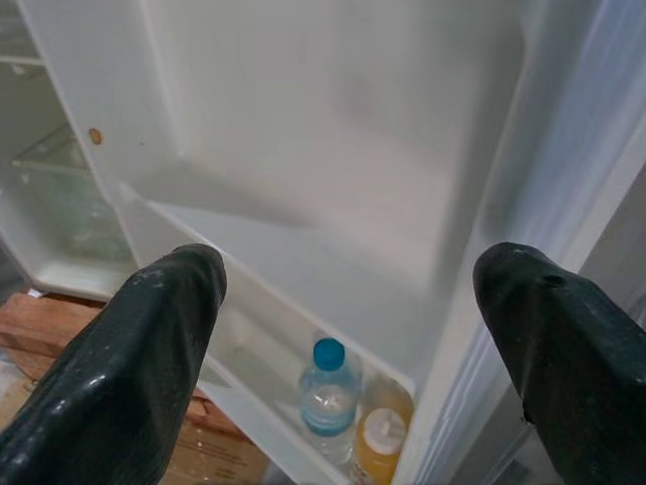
[INFO] closer to viewer the yellow bottle at 383,445 vs the point at 66,295: The yellow bottle at 383,445
[INFO] closer to viewer the point at 196,282 vs the point at 625,361: The point at 625,361
[INFO] closer to viewer the point at 600,151 vs the point at 75,210: The point at 600,151
[INFO] closer to viewer the point at 509,329 vs the point at 570,200: The point at 509,329
[INFO] spatial distance the point at 625,361 to the yellow bottle at 383,445: 353 mm
